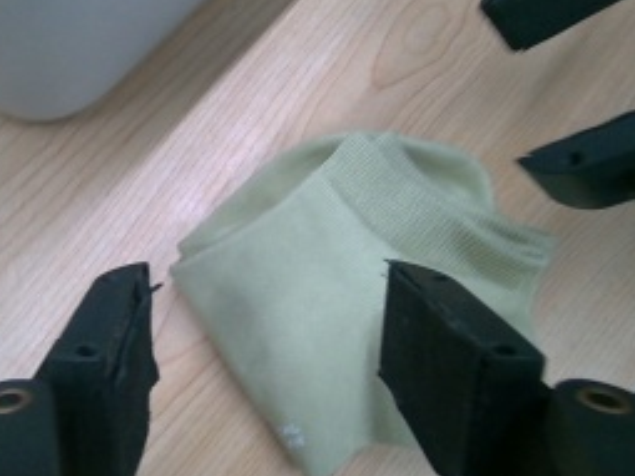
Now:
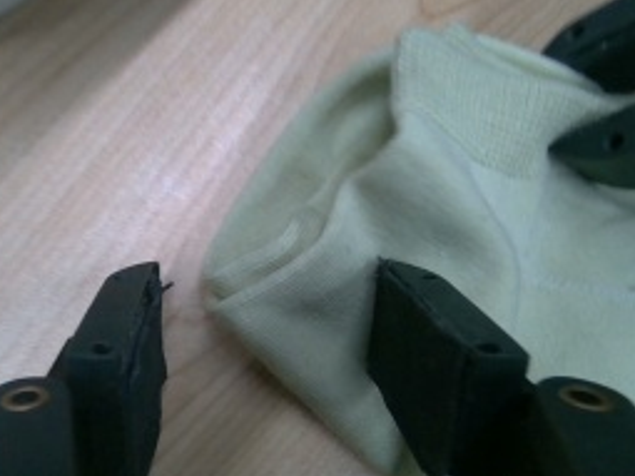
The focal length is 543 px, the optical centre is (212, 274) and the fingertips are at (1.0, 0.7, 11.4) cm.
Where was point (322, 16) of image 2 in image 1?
[304, 90]
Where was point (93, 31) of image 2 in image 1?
[148, 110]
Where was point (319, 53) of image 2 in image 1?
[302, 117]
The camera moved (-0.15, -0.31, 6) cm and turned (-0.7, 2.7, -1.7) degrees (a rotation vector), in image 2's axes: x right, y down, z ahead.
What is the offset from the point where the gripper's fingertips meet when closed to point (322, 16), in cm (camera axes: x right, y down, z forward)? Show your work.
In image 1: (304, 90)
Lens distortion: small
With the camera's turn undone = (304, 90) rotated by (0.7, -2.7, 1.7) degrees = (284, 86)
Parallax in y = 86 - 16 = 70 px
Pixels from centre = 86 - 274 = -188 px
Depth = (focal length * move down - pixels from centre * move ahead) / parallax = (543 * (-0.31) - (-188) * 6) / 70 = (-168.33 - (-1128)) / 70 = 959.67 / 70 = 13.7 cm
Right of the camera = (x - centre x) * depth / focal length = (322 - 212) * 13.7 / 543 = 2.8 cm
Down from the camera = (y - centre y) * depth / focal length = (16 - 274) * 13.7 / 543 = -6.5 cm
From the fingertips = (right, down, depth) - fingertips = (2.8, -6.5, 13.7) - (1.0, 0.7, 11.4) = (1.8, -7.2, 2.3) cm
Between the fingers? no
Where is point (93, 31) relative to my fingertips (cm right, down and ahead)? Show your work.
In image 1: (148, 110)
Lens distortion: small
With the camera's turn undone = (148, 110) rotated by (0.7, -2.7, 1.7) degrees = (127, 99)
Parallax in y = 99 - 31 = 68 px
Pixels from centre = 99 - 274 = -175 px
Depth = (focal length * move down - pixels from centre * move ahead) / parallax = (543 * (-0.31) - (-175) * 6) / 68 = (-168.33 - (-1050)) / 68 = 881.67 / 68 = 13.0 cm
Right of the camera = (x - centre x) * depth / focal length = (93 - 212) * 13.0 / 543 = -2.8 cm
Down from the camera = (y - centre y) * depth / focal length = (31 - 274) * 13.0 / 543 = -5.8 cm
From the fingertips = (right, down, depth) - fingertips = (-2.8, -5.8, 13.0) - (1.0, 0.7, 11.4) = (-3.8, -6.5, 1.6) cm
Between the fingers? no
